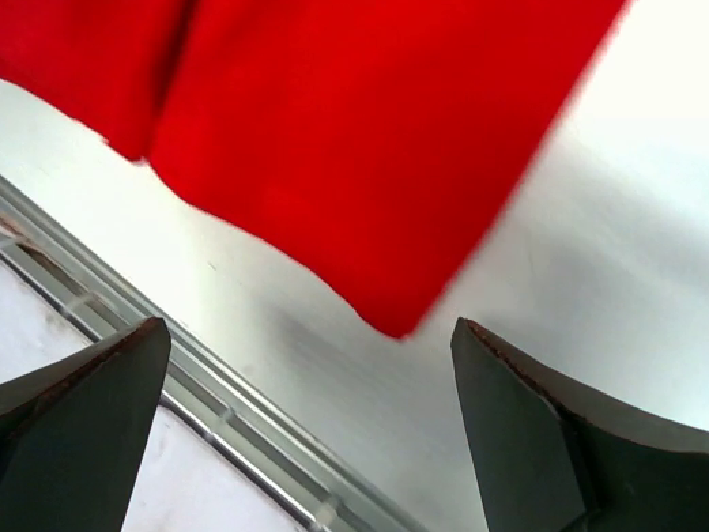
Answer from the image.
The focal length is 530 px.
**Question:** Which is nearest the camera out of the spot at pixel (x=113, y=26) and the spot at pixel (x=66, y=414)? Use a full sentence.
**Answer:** From the camera's viewpoint, the closer of the spot at pixel (x=113, y=26) and the spot at pixel (x=66, y=414) is the spot at pixel (x=66, y=414).

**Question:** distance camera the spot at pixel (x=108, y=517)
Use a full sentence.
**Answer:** Looking through the camera, the spot at pixel (x=108, y=517) is about 11 centimetres away.

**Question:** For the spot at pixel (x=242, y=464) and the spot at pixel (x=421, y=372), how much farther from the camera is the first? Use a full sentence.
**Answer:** From the camera, the spot at pixel (x=242, y=464) is more distant than the spot at pixel (x=421, y=372) by 4 centimetres.

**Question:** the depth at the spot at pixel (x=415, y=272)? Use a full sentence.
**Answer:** Seen from the camera, the spot at pixel (x=415, y=272) lies at a depth of 18 centimetres.

